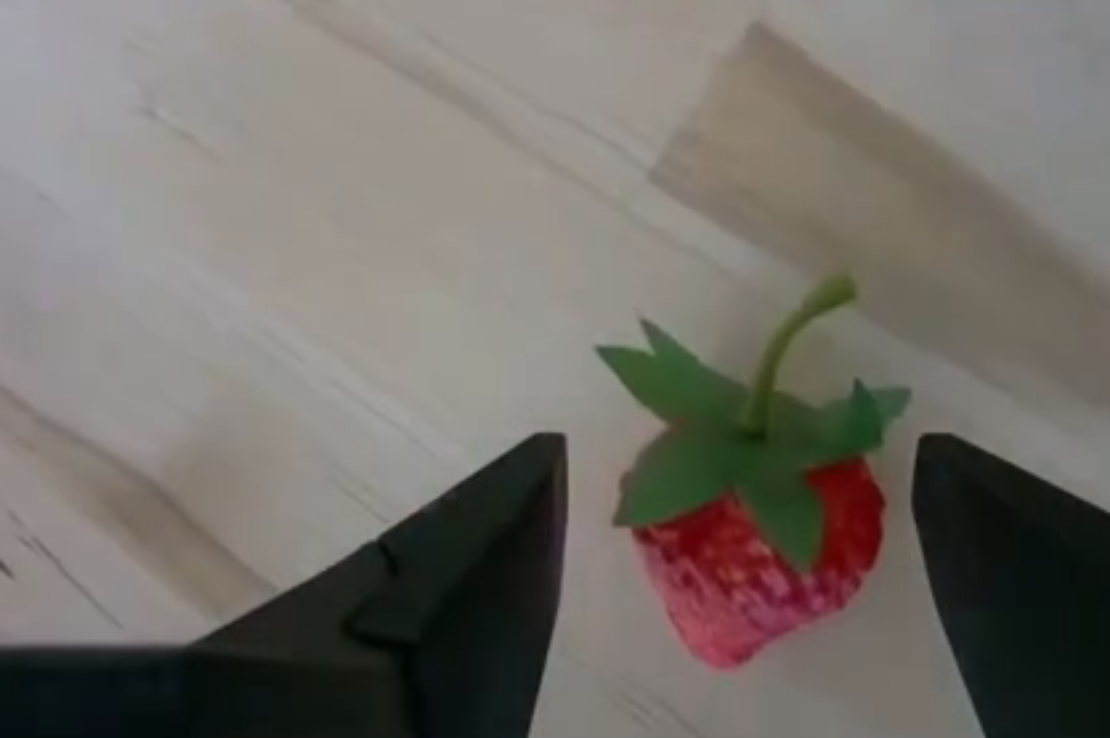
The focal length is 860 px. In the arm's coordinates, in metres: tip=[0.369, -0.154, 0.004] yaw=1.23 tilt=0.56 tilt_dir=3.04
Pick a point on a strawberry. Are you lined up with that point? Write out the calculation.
Strawberry: pixel (755, 503)
Spot straight below the gripper: (760, 478)
Error right in the image ~ -0.001 m
Error up in the image ~ -0.003 m
Image right, in the arm's axes = (cos(yaw), sin(yaw)) = (cos(1.23), sin(1.23)) = (0.334, 0.942)
Image up, in the arm's axes = (-sin(yaw), cos(yaw)) = (-0.942, 0.334)
Move = error right * image right + error up * image up = -0.001 * (0.334, 0.942) + (-0.003) * (-0.942, 0.334) = (0.002, -0.002) m
Goal = tip + move = (0.369, -0.154) + (0.002, -0.002) = (0.371, -0.156) m
Distance to move = sqrt(0.002**2 + (-0.002)**2) = 0.003 m
Lined up (within 0.02 m)? 0.003 < 0.02, so yes
